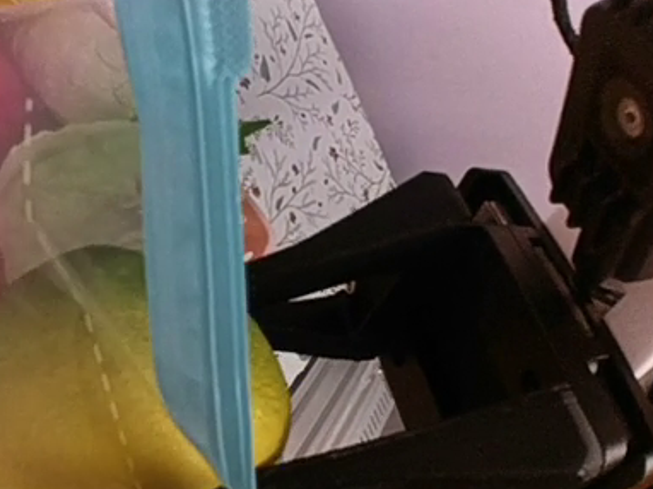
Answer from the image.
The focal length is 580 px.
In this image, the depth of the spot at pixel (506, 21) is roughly 72 centimetres.
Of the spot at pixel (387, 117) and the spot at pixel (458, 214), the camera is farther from the spot at pixel (387, 117).
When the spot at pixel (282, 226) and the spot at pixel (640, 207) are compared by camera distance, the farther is the spot at pixel (282, 226).
